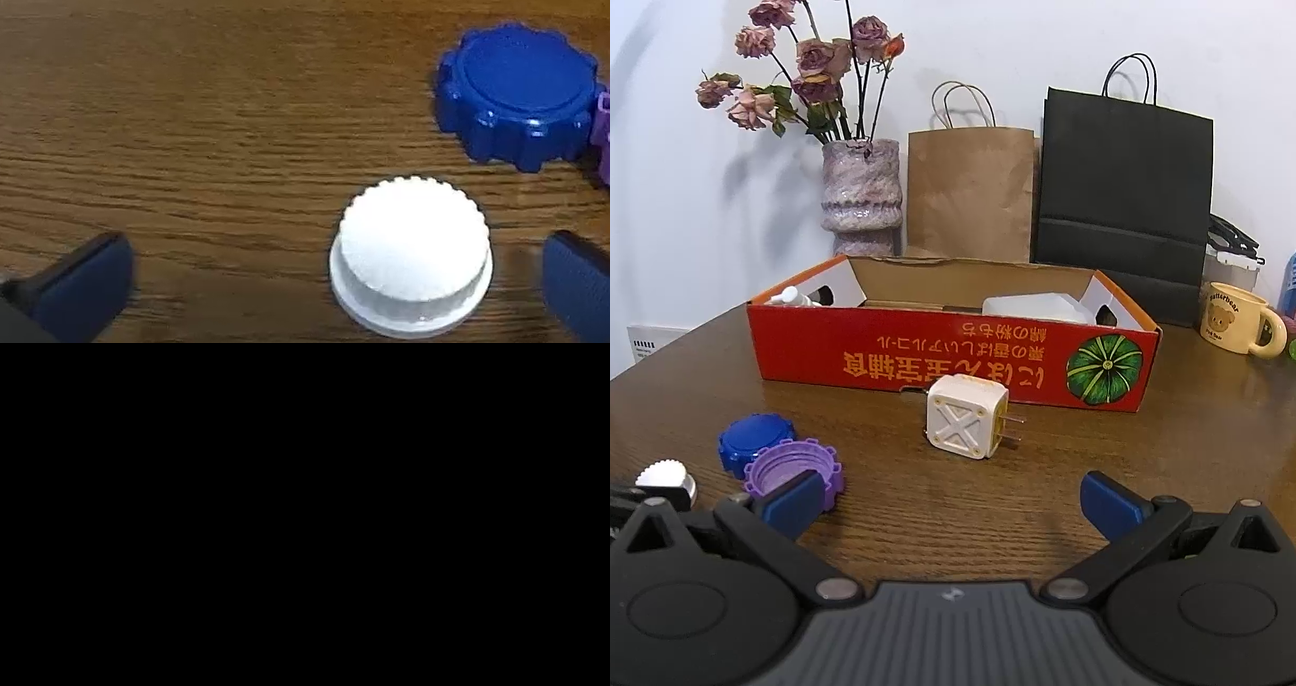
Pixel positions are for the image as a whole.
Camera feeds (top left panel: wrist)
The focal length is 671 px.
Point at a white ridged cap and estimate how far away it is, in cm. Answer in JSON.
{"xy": [411, 259], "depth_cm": 14.9}
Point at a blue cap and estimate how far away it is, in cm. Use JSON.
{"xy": [516, 97], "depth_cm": 19.0}
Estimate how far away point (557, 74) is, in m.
0.20
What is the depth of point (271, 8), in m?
0.26
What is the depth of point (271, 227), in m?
0.18
